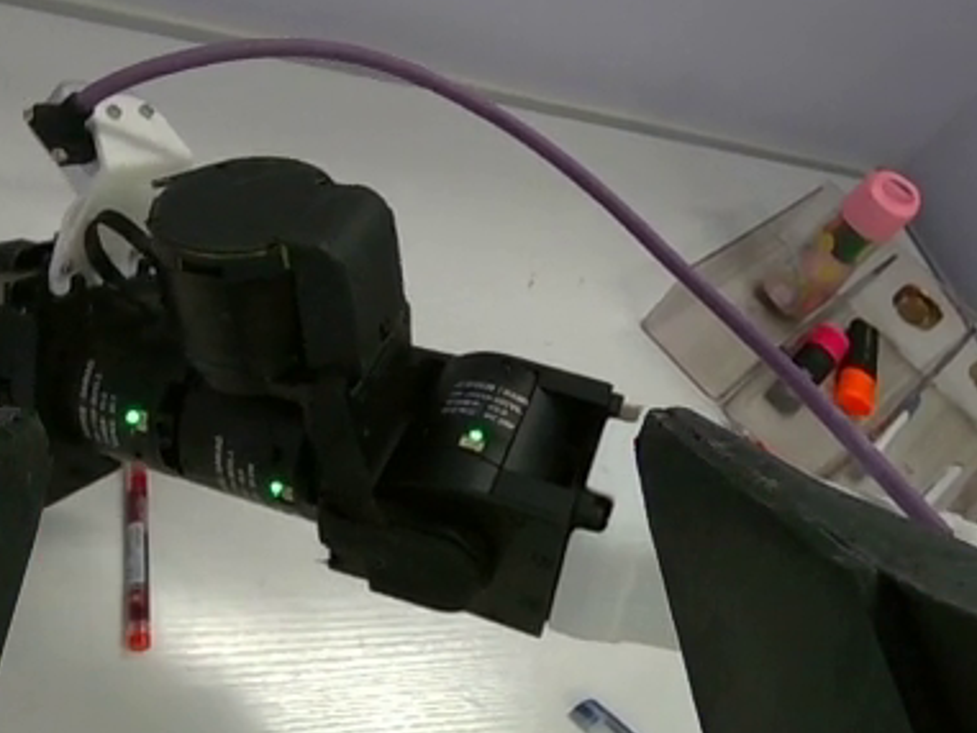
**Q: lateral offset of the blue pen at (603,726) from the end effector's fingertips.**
Right: 12 cm

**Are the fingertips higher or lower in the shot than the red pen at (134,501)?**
Higher

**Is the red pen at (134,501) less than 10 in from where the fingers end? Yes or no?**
No

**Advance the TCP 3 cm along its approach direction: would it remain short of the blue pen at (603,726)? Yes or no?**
Yes

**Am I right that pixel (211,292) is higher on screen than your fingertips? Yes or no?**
Yes

